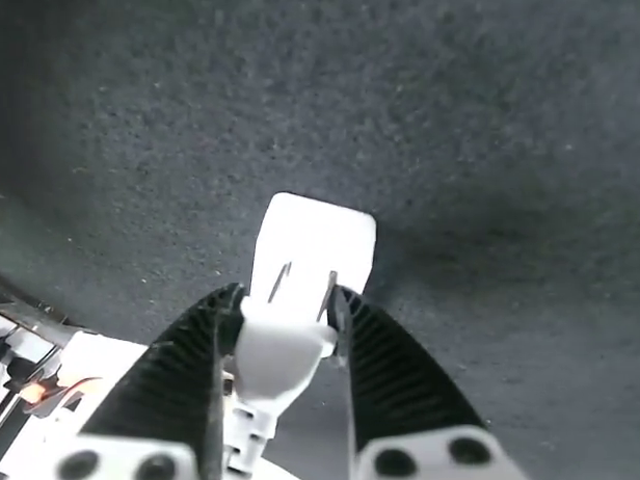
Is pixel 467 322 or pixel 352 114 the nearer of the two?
pixel 352 114

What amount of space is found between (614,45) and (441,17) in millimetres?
29

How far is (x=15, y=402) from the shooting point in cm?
63.7

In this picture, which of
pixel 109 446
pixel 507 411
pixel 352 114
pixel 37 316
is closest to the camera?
pixel 109 446

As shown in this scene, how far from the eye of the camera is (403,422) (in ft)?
0.28

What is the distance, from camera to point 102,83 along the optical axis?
119mm

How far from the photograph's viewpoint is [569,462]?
8.18 inches

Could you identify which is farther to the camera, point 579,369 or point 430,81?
point 579,369

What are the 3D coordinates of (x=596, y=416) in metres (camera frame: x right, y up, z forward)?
(0.100, -0.064, 0.172)

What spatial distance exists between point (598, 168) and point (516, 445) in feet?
0.51

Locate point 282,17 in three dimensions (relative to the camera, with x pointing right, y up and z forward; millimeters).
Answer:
(-7, 44, 93)

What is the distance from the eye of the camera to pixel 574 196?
0.10m

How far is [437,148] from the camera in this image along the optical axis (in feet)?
0.35

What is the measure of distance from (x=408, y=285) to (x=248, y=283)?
58 millimetres

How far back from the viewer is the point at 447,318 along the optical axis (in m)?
0.15

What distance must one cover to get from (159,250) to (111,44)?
0.264ft

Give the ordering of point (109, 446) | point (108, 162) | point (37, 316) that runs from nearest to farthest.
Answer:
point (109, 446) < point (108, 162) < point (37, 316)

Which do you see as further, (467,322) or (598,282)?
(467,322)

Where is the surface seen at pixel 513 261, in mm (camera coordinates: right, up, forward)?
(51, -6, 126)

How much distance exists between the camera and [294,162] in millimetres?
121

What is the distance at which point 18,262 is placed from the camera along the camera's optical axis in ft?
0.70

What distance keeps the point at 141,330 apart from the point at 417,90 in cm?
18.6
